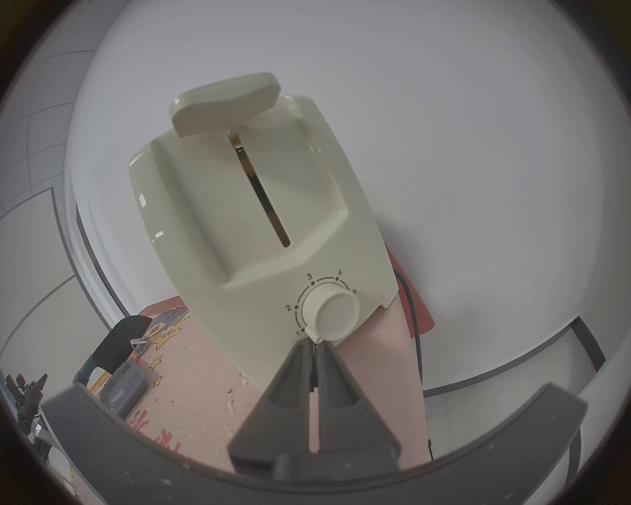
Taking depth into account, the dial at pixel (x=331, y=315) and the point at (x=208, y=177) are 9.0 cm apart.
Taking depth into account, the point at (x=447, y=162) and the point at (x=443, y=140) are 3.4 cm apart.
Taking depth into account, the point at (x=378, y=285) and the point at (x=232, y=276) are 9.7 cm apart.
Taking depth into account, the point at (x=279, y=207) and the point at (x=248, y=188) are 1.8 cm apart.
The range from the camera to the dial at pixel (x=331, y=315) is 8.3 cm.
